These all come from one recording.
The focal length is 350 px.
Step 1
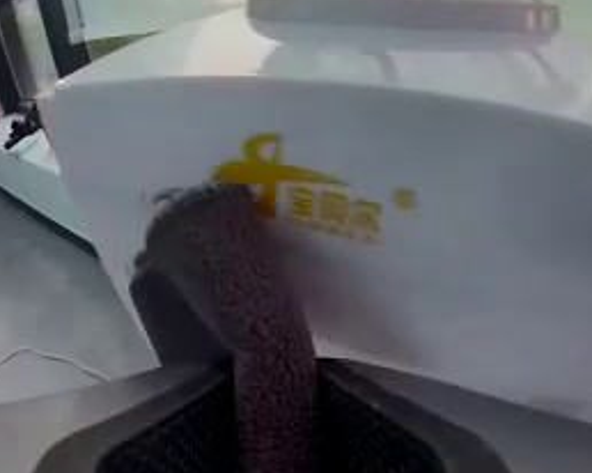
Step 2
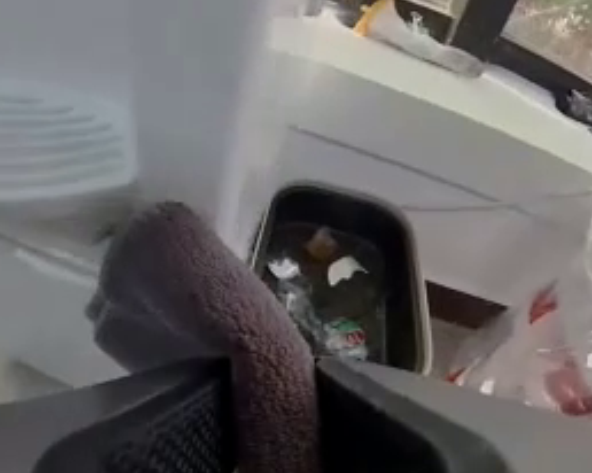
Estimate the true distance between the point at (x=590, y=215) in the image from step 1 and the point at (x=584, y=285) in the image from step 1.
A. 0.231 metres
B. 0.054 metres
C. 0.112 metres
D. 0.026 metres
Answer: D
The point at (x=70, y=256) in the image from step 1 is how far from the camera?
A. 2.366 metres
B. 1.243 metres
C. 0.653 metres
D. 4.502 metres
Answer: B
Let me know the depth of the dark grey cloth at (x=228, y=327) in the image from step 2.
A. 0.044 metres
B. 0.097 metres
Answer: B
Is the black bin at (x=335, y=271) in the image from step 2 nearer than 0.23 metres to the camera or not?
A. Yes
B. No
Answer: B
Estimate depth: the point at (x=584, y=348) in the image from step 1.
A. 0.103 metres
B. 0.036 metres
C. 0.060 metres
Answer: A
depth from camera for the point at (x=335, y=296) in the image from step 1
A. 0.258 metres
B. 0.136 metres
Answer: B
